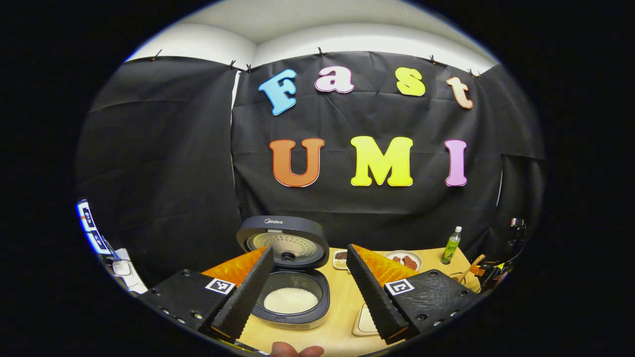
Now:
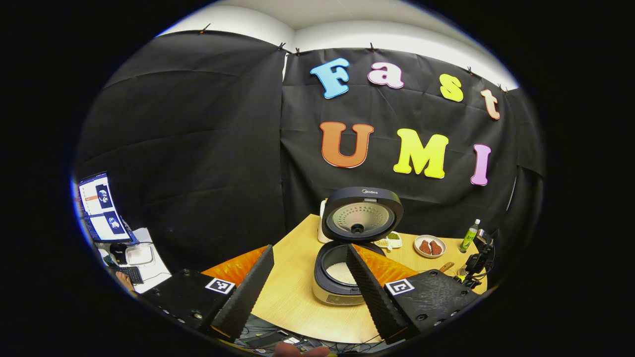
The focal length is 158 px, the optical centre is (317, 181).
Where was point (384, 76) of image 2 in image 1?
[332, 82]
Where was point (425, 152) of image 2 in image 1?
[386, 160]
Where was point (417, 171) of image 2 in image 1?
[379, 182]
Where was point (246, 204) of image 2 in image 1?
[206, 229]
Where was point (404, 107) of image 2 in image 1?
[356, 113]
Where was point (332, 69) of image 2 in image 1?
[279, 83]
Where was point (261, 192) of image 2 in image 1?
[219, 216]
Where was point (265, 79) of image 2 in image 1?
[214, 102]
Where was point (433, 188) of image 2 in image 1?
[401, 197]
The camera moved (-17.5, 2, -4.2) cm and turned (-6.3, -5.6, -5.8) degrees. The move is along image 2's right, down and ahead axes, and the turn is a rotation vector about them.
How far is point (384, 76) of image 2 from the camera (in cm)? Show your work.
In image 1: (332, 82)
Lens distortion: too large to triangulate
Depth by eye ≈ 67.5 cm
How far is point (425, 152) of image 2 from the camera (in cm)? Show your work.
In image 1: (386, 160)
Lens distortion: too large to triangulate
Depth by eye ≈ 71.3 cm
